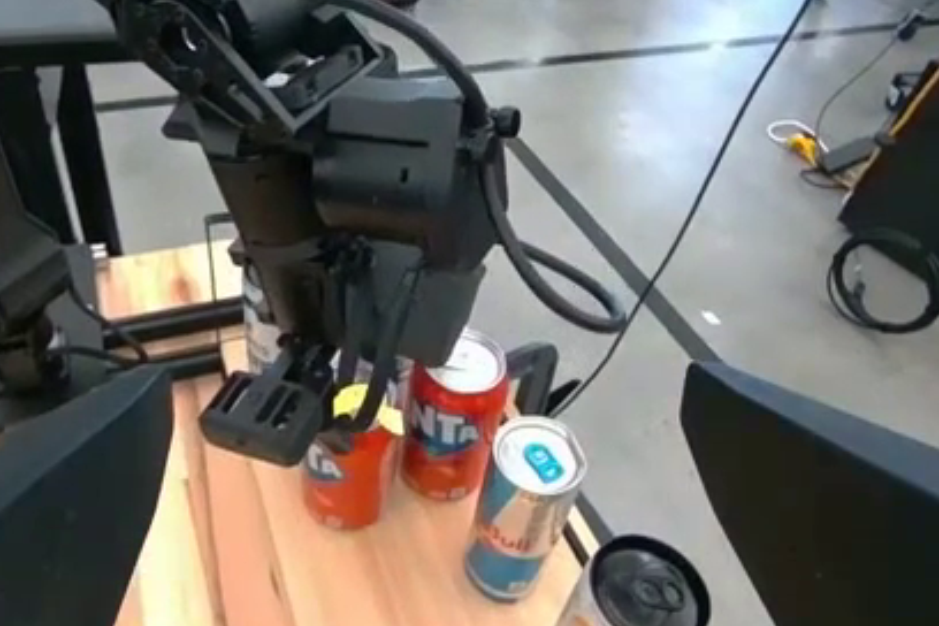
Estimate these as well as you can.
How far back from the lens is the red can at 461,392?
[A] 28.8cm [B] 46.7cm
B
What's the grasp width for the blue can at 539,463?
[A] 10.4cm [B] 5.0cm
B
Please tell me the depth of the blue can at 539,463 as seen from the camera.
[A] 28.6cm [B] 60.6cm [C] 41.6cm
C
